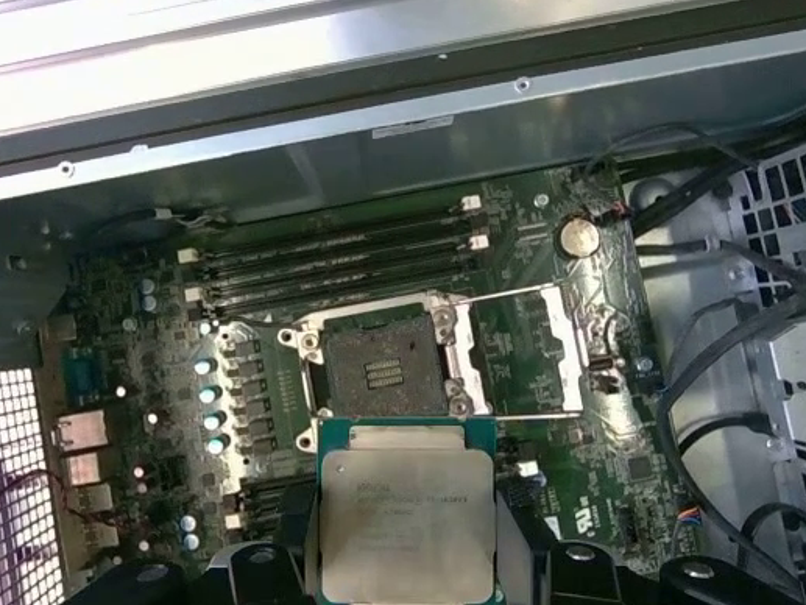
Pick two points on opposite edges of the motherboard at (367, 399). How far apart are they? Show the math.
Real span ≈ 30.4 cm
Endpoints: (58, 439), (660, 363)
Span in the image = sqrt((660 - 58)^2 + (439 - 363)^2) = 607 px
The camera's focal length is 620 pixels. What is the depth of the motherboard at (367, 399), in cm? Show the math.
Distance = focal length * real span / span in the image = 620 * 30.4 / 607 = 31.1 cm
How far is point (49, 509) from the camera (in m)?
0.28
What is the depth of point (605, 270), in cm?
32.6
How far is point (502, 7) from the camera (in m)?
0.36
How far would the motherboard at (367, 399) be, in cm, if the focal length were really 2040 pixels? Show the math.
Distance = focal length * real span / span in the image = 2040 * 30.4 / 607 = 102.2 cm
